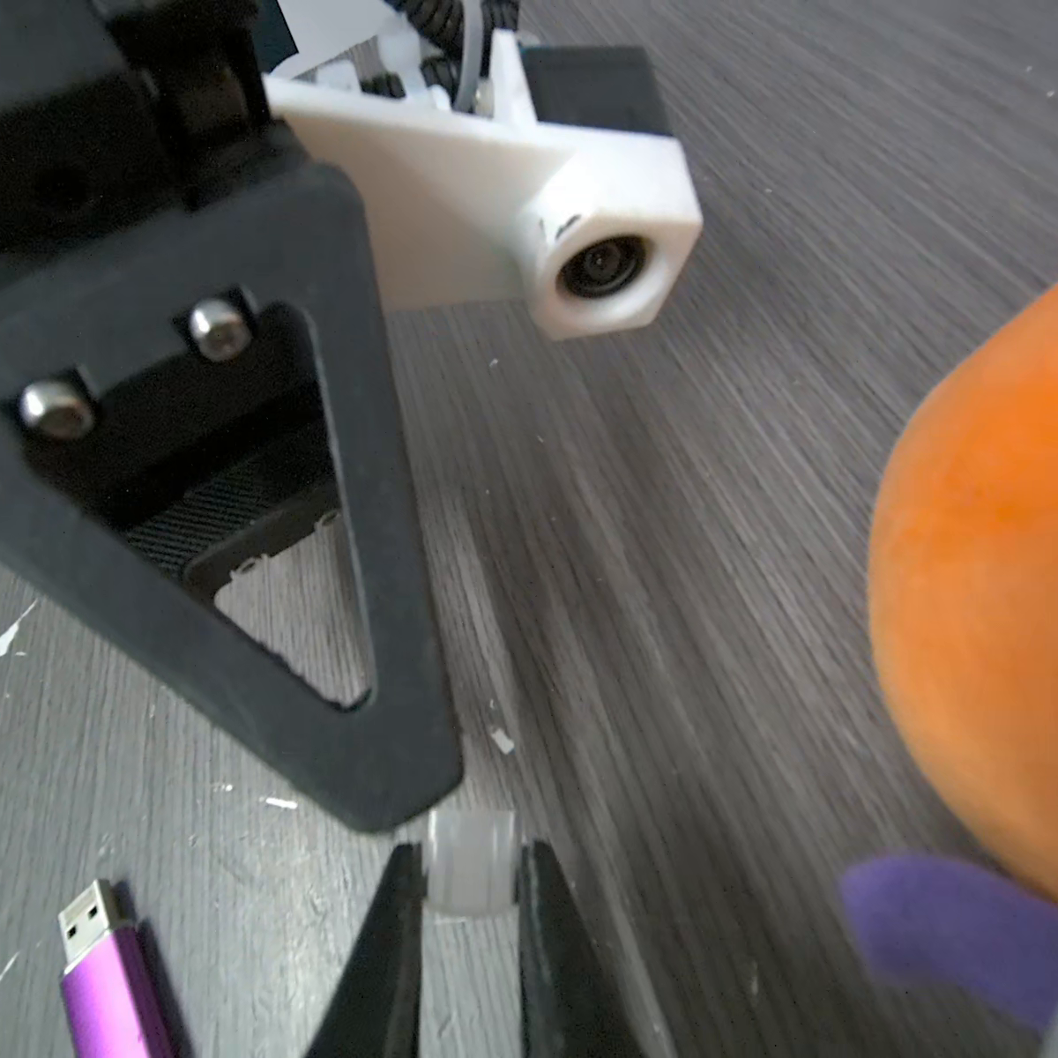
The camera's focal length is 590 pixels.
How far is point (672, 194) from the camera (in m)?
0.110
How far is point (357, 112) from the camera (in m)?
0.096
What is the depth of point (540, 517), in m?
0.162
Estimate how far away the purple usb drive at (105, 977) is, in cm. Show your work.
Real size ~ 1.9 cm
Edge pixels: (61, 991), (145, 965)
Apparent size = sqrt((145 - 61)**2 + (991 - 965)**2) = 88 px
Depth = focal length * real size / apparent size = 590 * 1.9 / 88 = 12.7 cm
